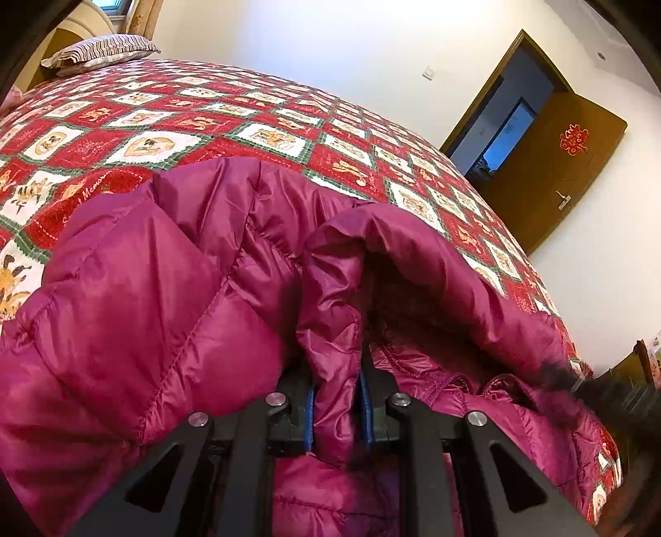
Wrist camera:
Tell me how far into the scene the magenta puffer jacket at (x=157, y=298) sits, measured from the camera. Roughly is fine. 7 centimetres.
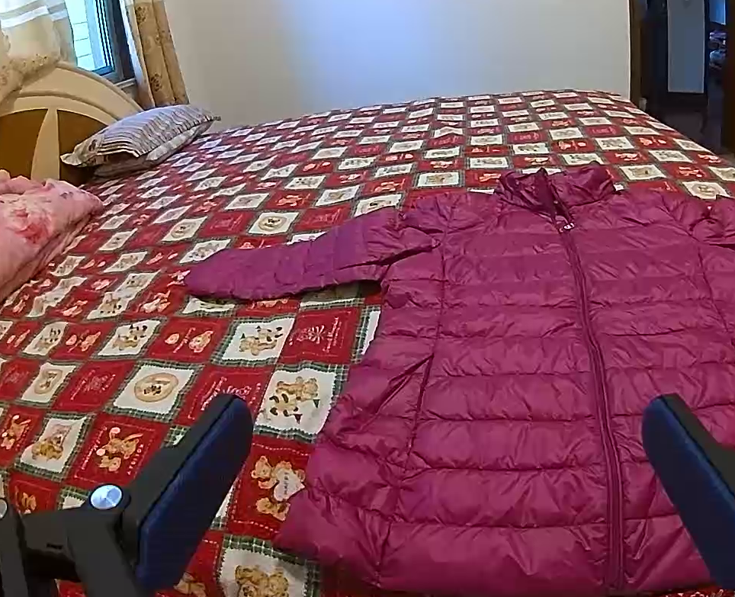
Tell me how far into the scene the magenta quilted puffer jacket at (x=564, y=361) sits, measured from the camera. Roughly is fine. 39 centimetres.
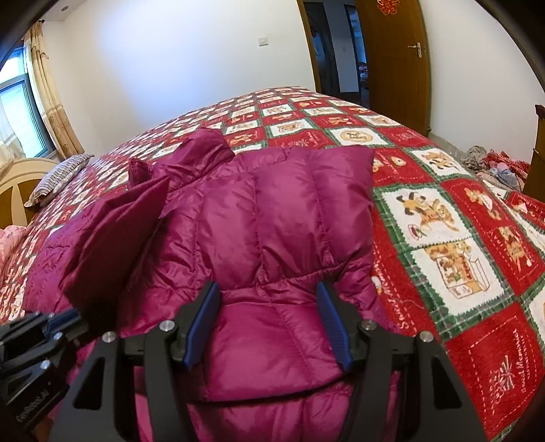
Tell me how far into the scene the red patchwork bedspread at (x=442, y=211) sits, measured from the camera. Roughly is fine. 14 centimetres.
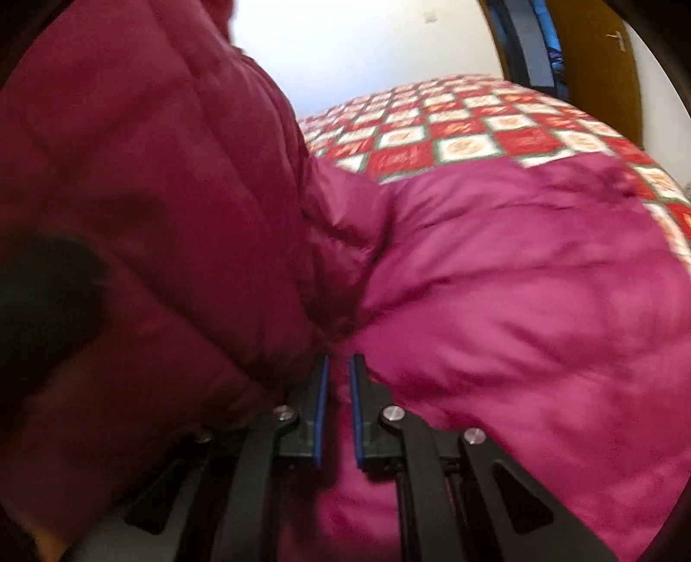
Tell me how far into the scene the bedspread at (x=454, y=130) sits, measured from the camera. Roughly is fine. 31 centimetres.
